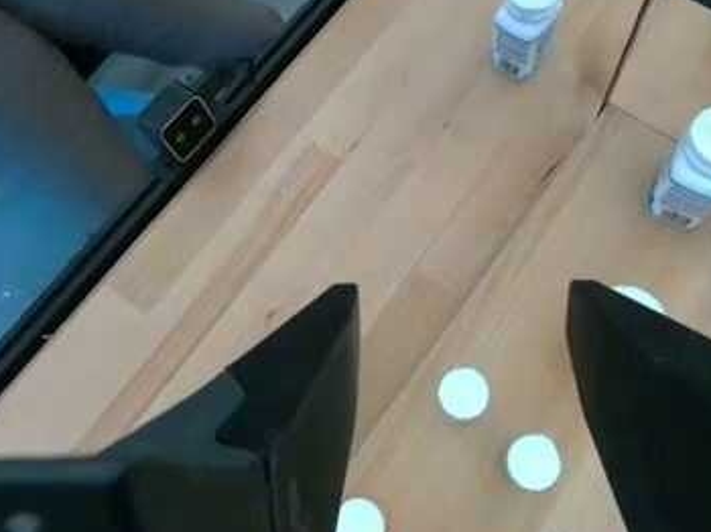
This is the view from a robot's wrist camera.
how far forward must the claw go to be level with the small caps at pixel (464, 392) 19.2 cm
